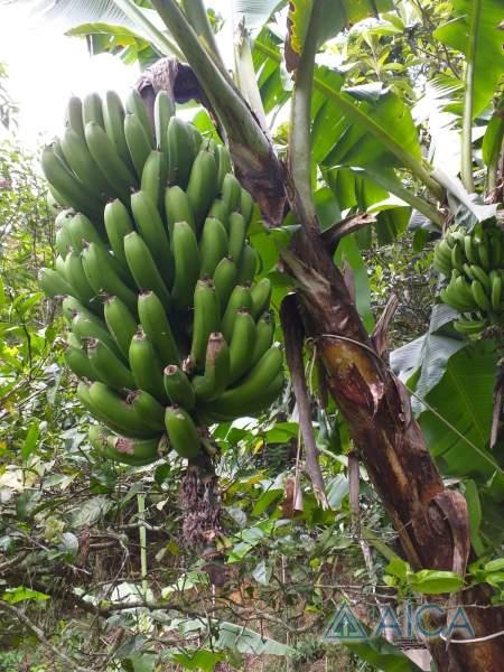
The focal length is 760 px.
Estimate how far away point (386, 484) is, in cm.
145.2
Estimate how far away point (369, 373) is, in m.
1.429
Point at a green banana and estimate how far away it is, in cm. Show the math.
Pixel: (152, 234)
Edge pixels: (138, 192), (170, 283)
Apparent span = √((170 - 138)² + (283 - 192)²) = 96 px
Actual span ≈ 16.0 cm
Distance = focal length · actual span / apparent span = 760 · 16.0 / 96 = 126.7 cm
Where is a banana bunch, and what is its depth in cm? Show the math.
Pixel: (155, 279)
Edge pixels: (114, 94), (192, 457)
Apparent span = √((192 - 114)² + (457 - 94)²) = 371 px
Actual span ≈ 61.8 cm
Distance = focal length · actual span / apparent span = 760 · 61.8 / 371 = 126.6 cm
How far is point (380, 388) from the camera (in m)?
1.418
